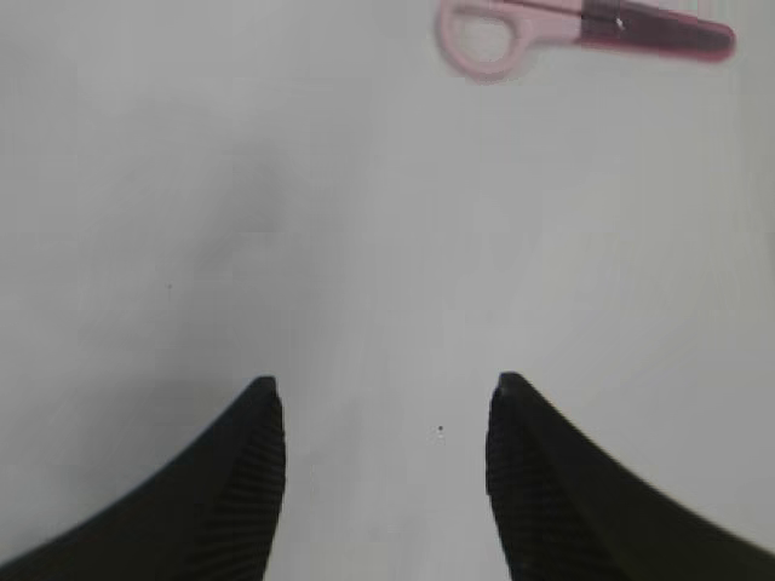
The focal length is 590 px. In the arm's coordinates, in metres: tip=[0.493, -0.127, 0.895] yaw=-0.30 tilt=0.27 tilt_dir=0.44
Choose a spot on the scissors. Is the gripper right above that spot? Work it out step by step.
Scissors: at (569, 27)
Going straight down, the gripper lands at: (320, 267)
Offset right in the picture ≈ 0.096 m
Offset up in the picture ≈ 0.087 m
Picture right, in the arm's axes = (cos(yaw), sin(yaw)) = (cos(-0.30), sin(-0.30)) = (0.955, -0.296)
Picture up, in the arm's axes = (-sin(yaw), cos(yaw)) = (0.296, 0.955)
Move = offset right * picture right + offset up * picture up = 0.096 * (0.955, -0.296) + 0.087 * (0.296, 0.955) = (0.117, 0.055) m
Target = tip + move = (0.493, -0.127) + (0.117, 0.055) = (0.610, -0.072) m
Length of the move = sqrt(0.117^2 + 0.055^2) = 0.129 m
Lined up (within 0.02 m)? 0.129 >= 0.02, so no
